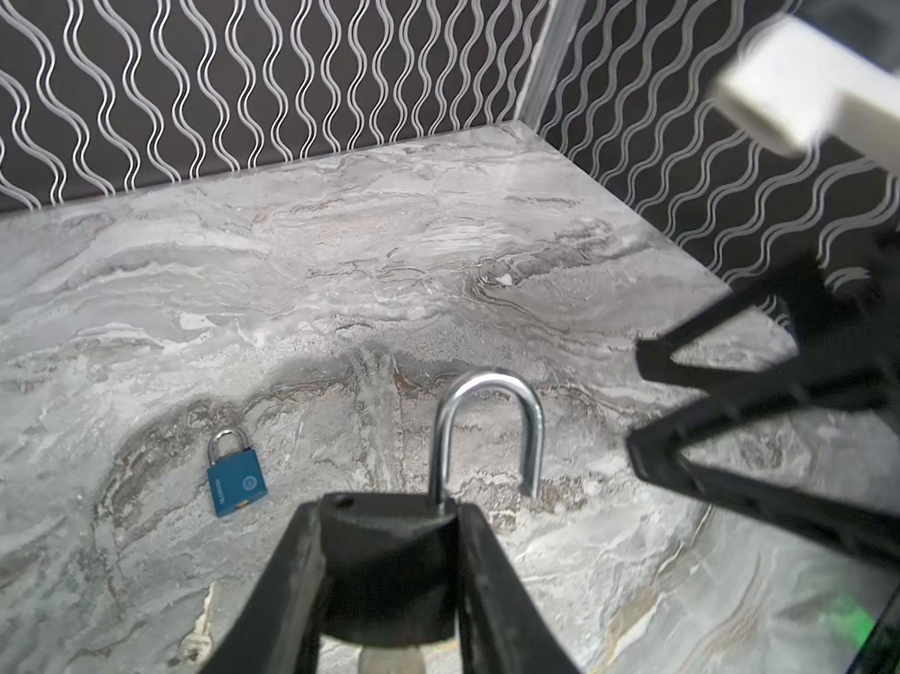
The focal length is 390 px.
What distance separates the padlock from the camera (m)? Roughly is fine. It's roughly 0.30 metres from the lens.
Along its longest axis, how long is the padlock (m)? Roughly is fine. It comes to about 0.07 metres.
